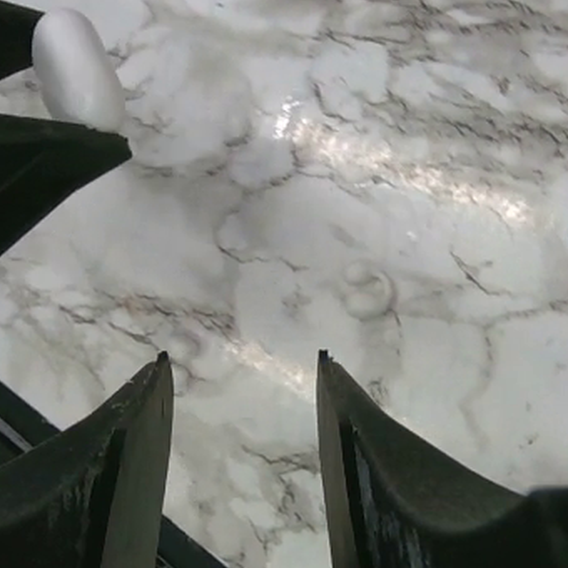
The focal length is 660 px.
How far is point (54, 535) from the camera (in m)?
0.067
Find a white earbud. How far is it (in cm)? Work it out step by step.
Position in the image: (74, 71)
Endpoints: (42, 90), (107, 60)
Span in pixels = sqrt((107 - 42)^2 + (90 - 60)^2) = 72 px
True span: about 2.8 cm
Depth = focal length * true span / span in pixels = 660 * 2.8 / 72 = 25.7 cm
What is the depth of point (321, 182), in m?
0.332
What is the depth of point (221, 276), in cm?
35.6
